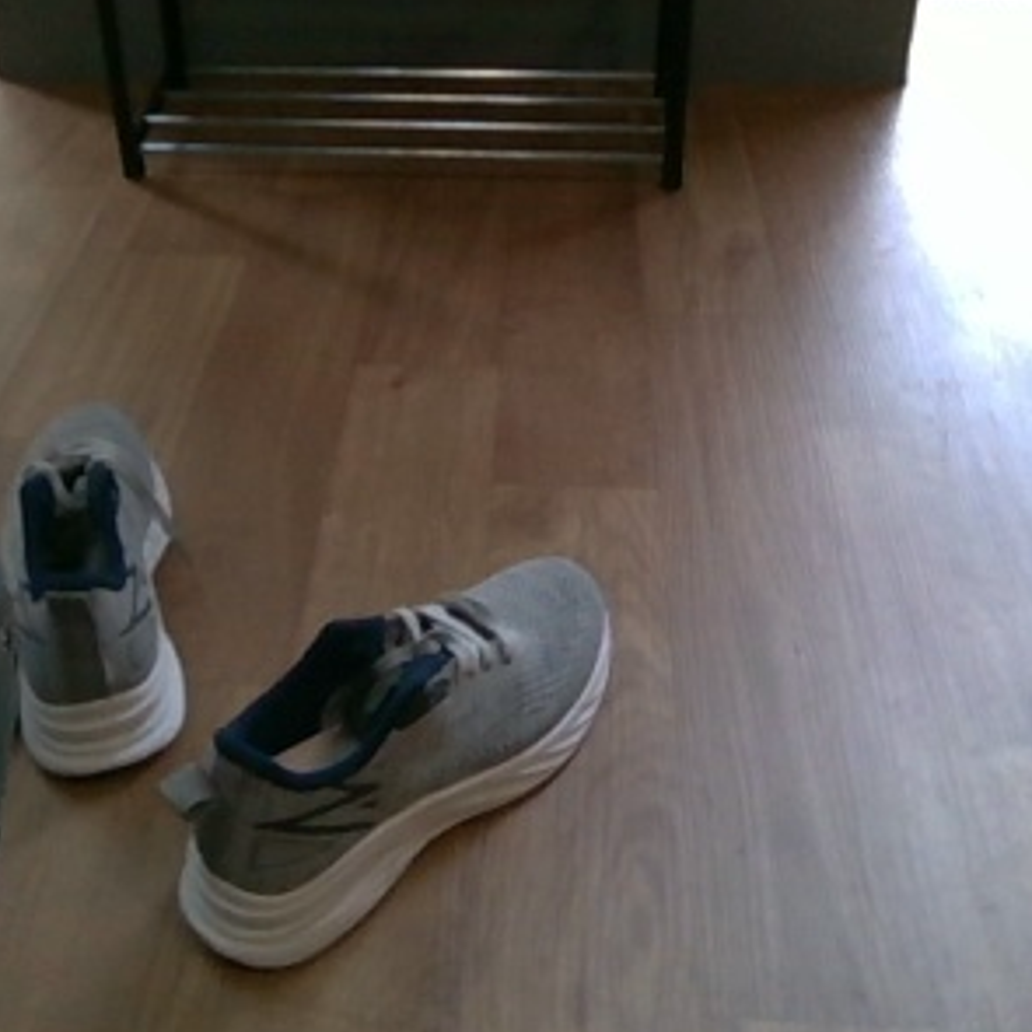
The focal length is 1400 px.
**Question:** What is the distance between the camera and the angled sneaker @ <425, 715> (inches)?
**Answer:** 25.2

